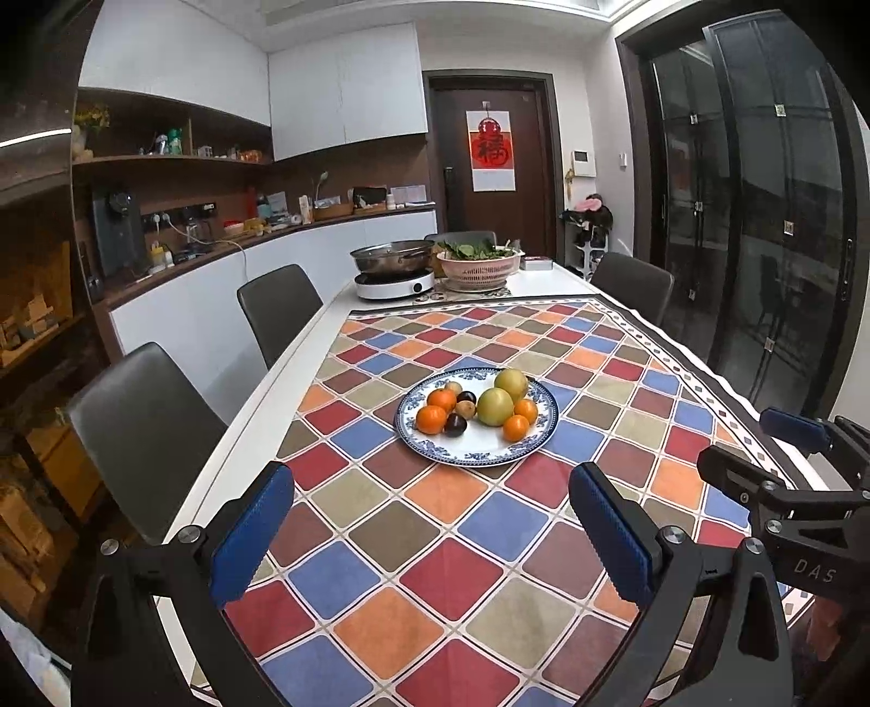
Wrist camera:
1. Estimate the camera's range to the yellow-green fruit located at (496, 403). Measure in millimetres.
411
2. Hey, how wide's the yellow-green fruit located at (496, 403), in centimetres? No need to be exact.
5
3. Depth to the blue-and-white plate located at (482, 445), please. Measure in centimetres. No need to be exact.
40
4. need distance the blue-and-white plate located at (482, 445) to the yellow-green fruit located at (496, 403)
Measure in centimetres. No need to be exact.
6
